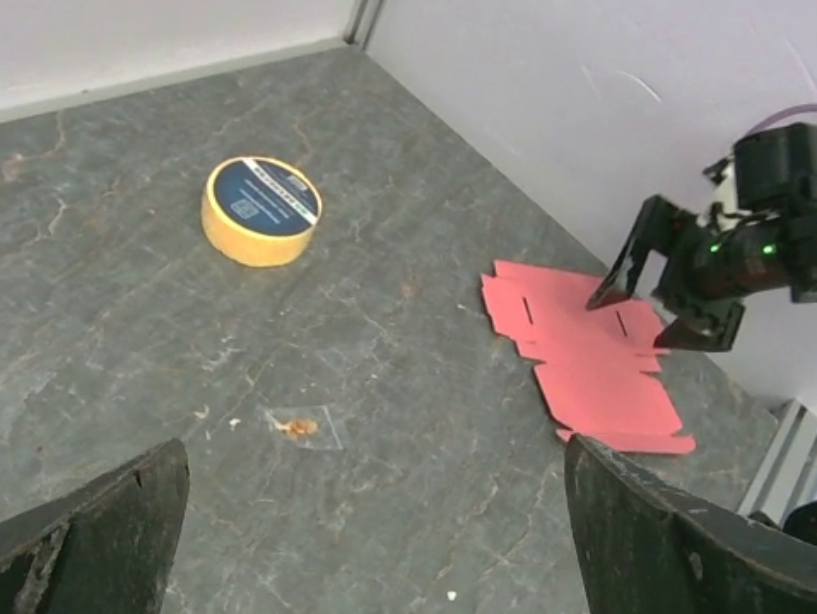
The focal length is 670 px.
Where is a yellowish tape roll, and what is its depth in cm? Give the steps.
Pixel: (260, 204)
Edge pixels: (205, 190), (311, 232)
Size in the image = √((311 − 205)² + (232 − 190)²) = 114 px
Physical size ≈ 9.7 cm
Distance = focal length × physical size ÷ size in the image = 670 × 9.7 ÷ 114 = 57.0 cm
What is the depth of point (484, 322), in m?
0.663
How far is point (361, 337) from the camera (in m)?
0.593
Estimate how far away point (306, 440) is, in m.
0.512
